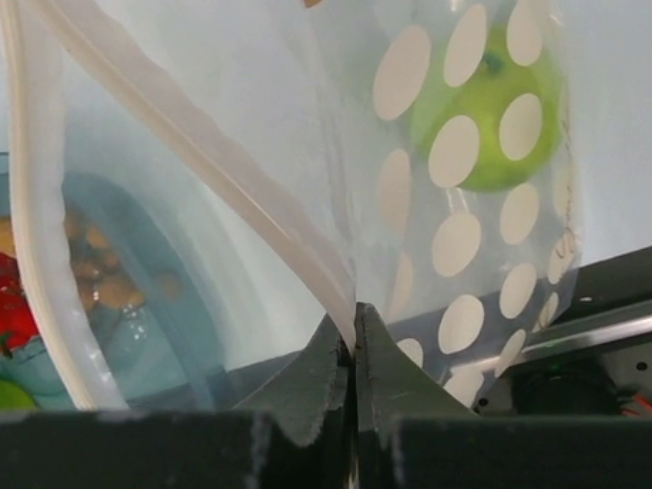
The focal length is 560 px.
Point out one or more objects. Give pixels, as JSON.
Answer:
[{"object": "bag", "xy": [323, 76]}, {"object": "yellow-green fruit", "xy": [489, 117]}]

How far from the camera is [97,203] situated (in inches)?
16.25

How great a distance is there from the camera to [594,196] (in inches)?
12.35

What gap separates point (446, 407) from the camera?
0.262 feet

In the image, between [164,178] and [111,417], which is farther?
[164,178]

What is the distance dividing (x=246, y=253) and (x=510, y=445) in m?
0.374

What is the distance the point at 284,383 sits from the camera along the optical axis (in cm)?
9.1

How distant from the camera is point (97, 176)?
419 millimetres

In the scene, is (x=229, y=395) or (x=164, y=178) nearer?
(x=164, y=178)

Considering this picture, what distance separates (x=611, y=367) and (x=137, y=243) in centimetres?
33.5

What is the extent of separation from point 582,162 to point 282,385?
0.911 feet

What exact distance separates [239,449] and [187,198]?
38.2 centimetres

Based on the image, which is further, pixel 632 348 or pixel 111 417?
pixel 632 348

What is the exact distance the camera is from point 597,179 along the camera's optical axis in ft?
1.019

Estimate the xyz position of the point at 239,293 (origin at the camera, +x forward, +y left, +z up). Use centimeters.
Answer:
(41.3, 6.3, -3.6)

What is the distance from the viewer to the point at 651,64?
0.284 metres

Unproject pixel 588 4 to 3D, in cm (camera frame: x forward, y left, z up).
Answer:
(28.5, -13.9, 12.7)

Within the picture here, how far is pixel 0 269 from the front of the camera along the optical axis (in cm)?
41.9
